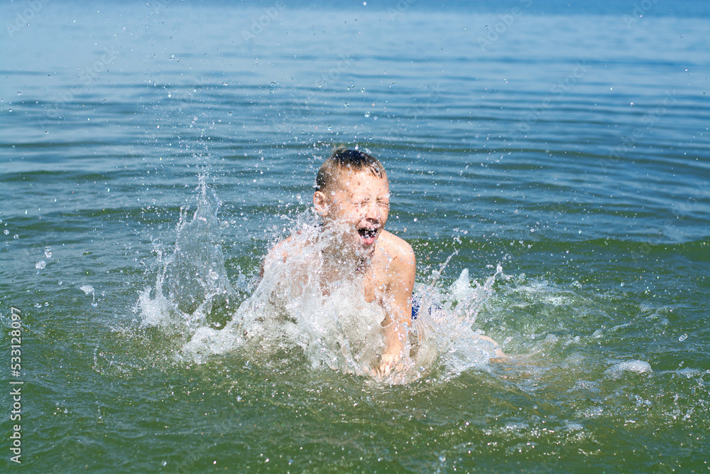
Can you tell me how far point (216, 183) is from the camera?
25.3 feet

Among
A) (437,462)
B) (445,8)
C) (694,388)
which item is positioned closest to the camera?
(437,462)

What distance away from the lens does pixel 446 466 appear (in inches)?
120

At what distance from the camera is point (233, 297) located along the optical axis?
4883mm

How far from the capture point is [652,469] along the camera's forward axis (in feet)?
10.1

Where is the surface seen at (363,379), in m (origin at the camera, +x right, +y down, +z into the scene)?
(0.05, 0.81, 3.75)

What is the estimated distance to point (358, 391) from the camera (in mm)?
3613

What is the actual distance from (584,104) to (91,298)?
36.4ft

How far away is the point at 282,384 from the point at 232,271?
204cm

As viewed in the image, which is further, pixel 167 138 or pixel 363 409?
pixel 167 138

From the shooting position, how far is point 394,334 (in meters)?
4.06

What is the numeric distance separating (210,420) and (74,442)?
2.08 ft

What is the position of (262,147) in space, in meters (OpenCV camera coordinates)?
(-1.32, -1.27, 9.29)

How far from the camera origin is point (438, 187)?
311 inches

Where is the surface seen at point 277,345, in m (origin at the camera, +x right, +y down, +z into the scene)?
(-0.49, 0.67, 4.09)

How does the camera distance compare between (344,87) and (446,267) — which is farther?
(344,87)

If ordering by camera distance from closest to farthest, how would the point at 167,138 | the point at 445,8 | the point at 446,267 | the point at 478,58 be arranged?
the point at 446,267, the point at 167,138, the point at 478,58, the point at 445,8

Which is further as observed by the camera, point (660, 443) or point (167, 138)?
point (167, 138)

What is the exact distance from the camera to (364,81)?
14.1 meters

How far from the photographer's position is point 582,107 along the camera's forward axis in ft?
42.0

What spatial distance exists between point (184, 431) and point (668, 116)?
11707 mm

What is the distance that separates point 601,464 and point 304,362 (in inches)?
66.9

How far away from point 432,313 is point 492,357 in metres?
0.67
